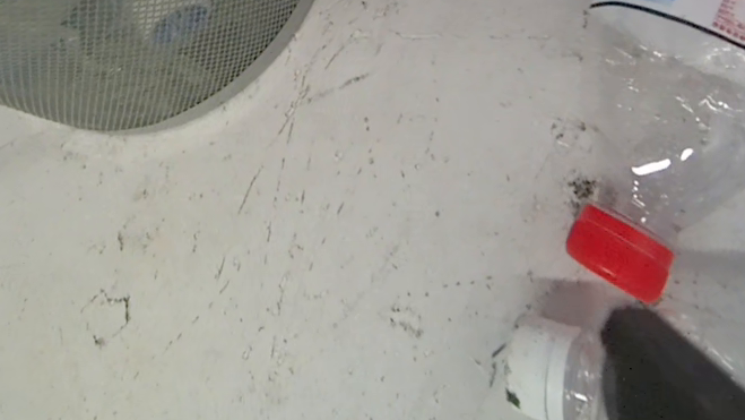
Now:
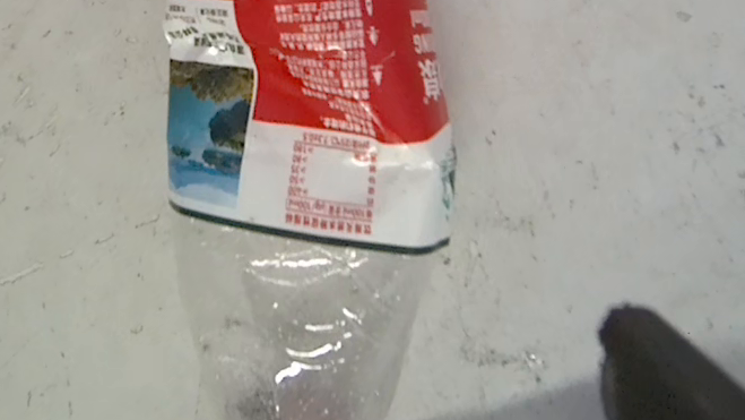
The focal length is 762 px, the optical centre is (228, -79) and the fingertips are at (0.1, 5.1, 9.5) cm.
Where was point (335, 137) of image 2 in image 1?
out of view
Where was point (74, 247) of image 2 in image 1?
[471, 34]
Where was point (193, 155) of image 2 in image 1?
out of view
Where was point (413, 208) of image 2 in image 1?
out of view
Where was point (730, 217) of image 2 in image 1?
out of view
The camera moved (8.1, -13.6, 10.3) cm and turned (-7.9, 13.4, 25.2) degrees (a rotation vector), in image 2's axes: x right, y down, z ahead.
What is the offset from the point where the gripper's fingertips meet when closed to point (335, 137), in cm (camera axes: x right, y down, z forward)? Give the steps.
Match in image 1: out of view, so can't triangulate
Depth by eye ~ 19.4 cm
Right of the camera ~ 2.7 cm
Down from the camera ~ 5.1 cm
Offset = (right, down, depth) - fingertips = (2.7, 5.1, 19.4) - (0.1, 5.1, 9.5) = (2.6, 0.0, 9.9) cm
Between the fingers? no
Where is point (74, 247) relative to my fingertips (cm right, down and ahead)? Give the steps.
Match in image 1: (471, 34)
Lens distortion: small
With the camera's turn undone = (471, 34) rotated by (7.9, -13.4, -25.2) degrees = (291, -143)
Parallax in y = -143 - 247 = -390 px
Pixels from centre = -143 - (-79) = -64 px
Depth = (focal length * move down - pixels from centre * move ahead) / parallax = (762 * (-13.6) - (-64) * 10.3) / (-390) = (-10363.2 - (-659.2)) / (-390) = -9704 / (-390) = 24.9 cm
Right of the camera ~ -5.1 cm
Down from the camera ~ 10.0 cm
Offset = (right, down, depth) - fingertips = (-5.1, 10.0, 24.9) - (0.1, 5.1, 9.5) = (-5.2, 4.9, 15.4) cm
Between the fingers? no
